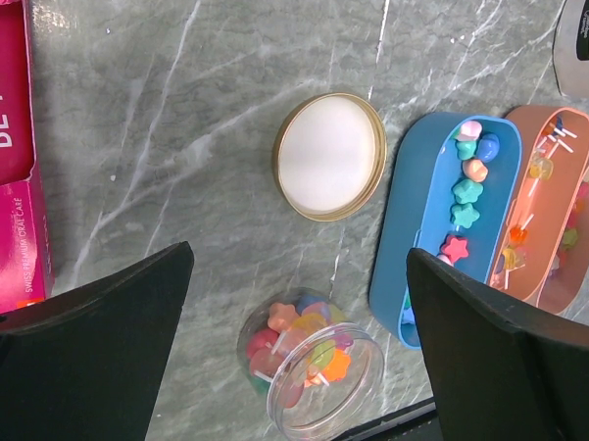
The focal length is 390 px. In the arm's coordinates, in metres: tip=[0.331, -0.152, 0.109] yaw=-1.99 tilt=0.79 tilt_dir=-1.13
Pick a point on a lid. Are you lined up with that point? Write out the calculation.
Lid: pixel (329, 146)
Where the gripper would land if lowered vertically: (214, 195)
Error right in the picture ≈ 0.079 m
Error up in the picture ≈ 0.023 m
Picture right, in the arm's axes = (cos(yaw), sin(yaw)) = (cos(-1.99), sin(-1.99)) = (-0.407, -0.913)
Picture up, in the arm's axes = (-sin(yaw), cos(yaw)) = (0.913, -0.407)
Move = error right × picture right + error up × picture up = 0.079 × (-0.407, -0.913) + 0.023 × (0.913, -0.407) = (-0.011, -0.081) m
New position = tip + move = (0.331, -0.152) + (-0.011, -0.081) = (0.320, -0.233) m
Distance to move = √((-0.011)² + (-0.081)²) = 0.082 m
Lined up (within 0.02 m)? 0.082 ≥ 0.02, so no
